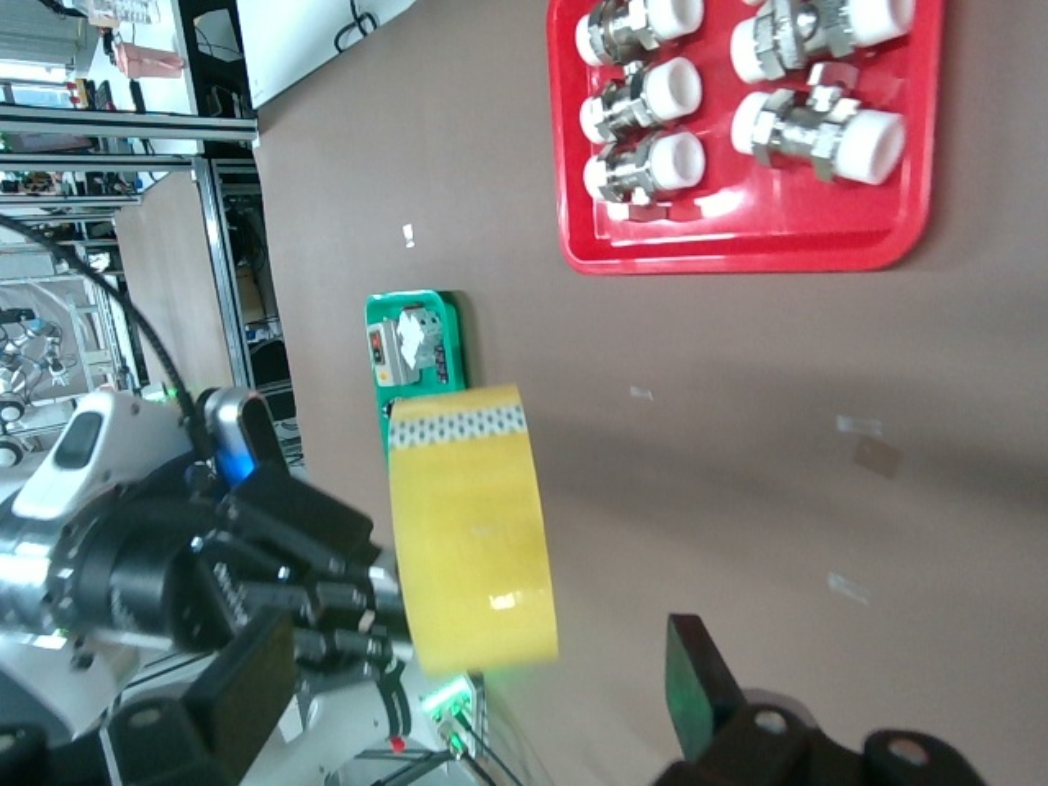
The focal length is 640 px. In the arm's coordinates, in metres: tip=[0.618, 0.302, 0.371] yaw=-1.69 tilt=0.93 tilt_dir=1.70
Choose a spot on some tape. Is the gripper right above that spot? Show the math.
Tape: at (475, 523)
Where the gripper would land: (995, 372)
Gap right in the picture ~ -0.046 m
Gap up in the picture ~ -0.001 m
Picture right, in the arm's axes = (cos(yaw), sin(yaw)) = (cos(-1.69), sin(-1.69)) = (-0.119, -0.993)
Picture up, in the arm's axes = (-sin(yaw), cos(yaw)) = (0.993, -0.119)
Move = gap right * picture right + gap up * picture up = -0.046 * (-0.119, -0.993) + (-0.001) * (0.993, -0.119) = (0.004, 0.046) m
Goal = tip + move = (0.618, 0.302) + (0.004, 0.046) = (0.622, 0.348) m
Distance to move = sqrt(0.004**2 + 0.046**2) = 0.046 m
Lined up (within 0.02 m)? 0.046 >= 0.02, so no
